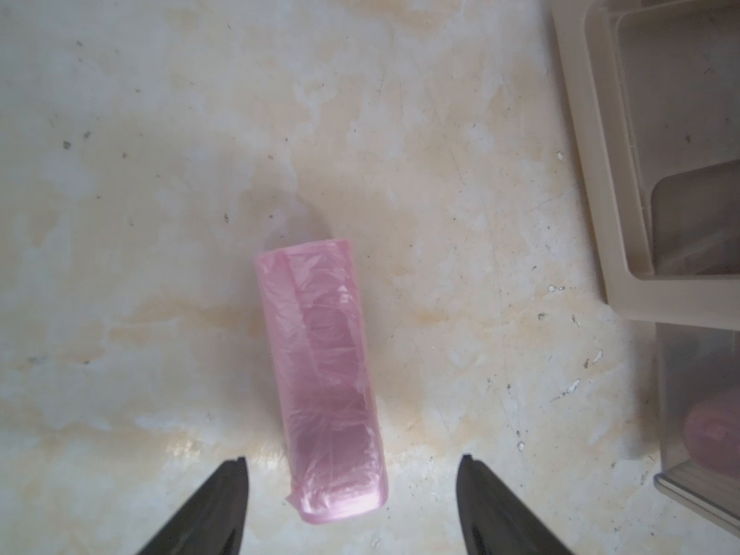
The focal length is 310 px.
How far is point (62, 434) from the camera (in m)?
0.115
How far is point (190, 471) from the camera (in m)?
0.124
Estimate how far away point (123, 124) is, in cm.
11.6
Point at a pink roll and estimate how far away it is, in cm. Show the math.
Pixel: (306, 274)
Edges: (300, 245), (342, 519)
Span in pixels = sqrt((342 - 300)^2 + (519 - 245)^2) = 277 px
Actual span: about 9.2 cm
Depth = focal length * actual span / span in pixels = 310 * 9.2 / 277 = 10.3 cm
